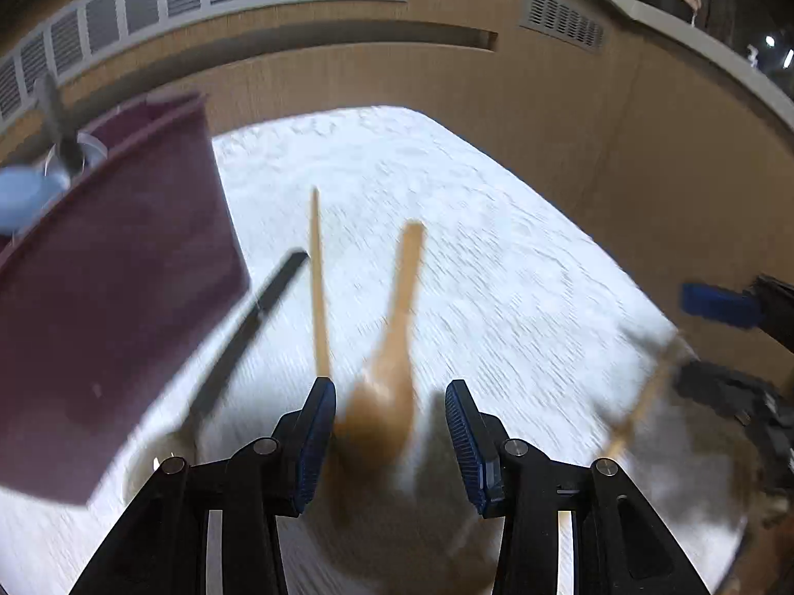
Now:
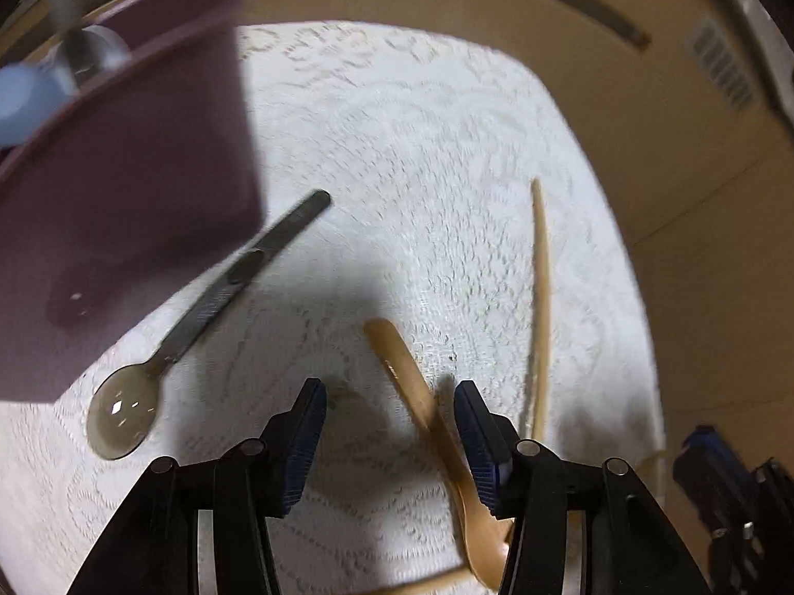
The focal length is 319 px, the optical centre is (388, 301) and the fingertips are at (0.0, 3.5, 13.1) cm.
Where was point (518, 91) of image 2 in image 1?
[410, 128]
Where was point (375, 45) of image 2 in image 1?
[285, 136]
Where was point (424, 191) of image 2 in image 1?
[367, 222]
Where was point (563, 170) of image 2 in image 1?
[469, 168]
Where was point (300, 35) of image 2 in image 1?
[225, 147]
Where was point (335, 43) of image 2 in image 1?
[255, 145]
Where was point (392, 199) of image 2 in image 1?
[345, 237]
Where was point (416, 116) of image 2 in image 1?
[339, 175]
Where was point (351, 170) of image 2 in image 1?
[305, 229]
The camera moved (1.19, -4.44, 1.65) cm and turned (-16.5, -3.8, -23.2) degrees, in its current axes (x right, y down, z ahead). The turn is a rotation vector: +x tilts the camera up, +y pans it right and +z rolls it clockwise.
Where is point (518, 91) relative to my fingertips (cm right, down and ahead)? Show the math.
In image 1: (410, 128)
Lens distortion: too large to triangulate
Depth by eye ~ 20.8 cm
Right of the camera ~ 10.9 cm
Down from the camera ~ -17.7 cm
From the fingertips = (right, down, depth) - fingertips = (10.9, -17.7, 20.8) - (0.0, 3.5, 13.1) = (10.9, -21.2, 7.7) cm
Between the fingers? no
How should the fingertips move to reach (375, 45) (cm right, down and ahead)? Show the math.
In image 1: (285, 136)
Lens distortion: too large to triangulate
Depth by eye ~ 18.6 cm
Right of the camera ~ -1.0 cm
Down from the camera ~ -19.8 cm
From the fingertips = (right, down, depth) - fingertips = (-1.0, -19.8, 18.6) - (0.0, 3.5, 13.1) = (-1.0, -23.3, 5.5) cm
Between the fingers? no
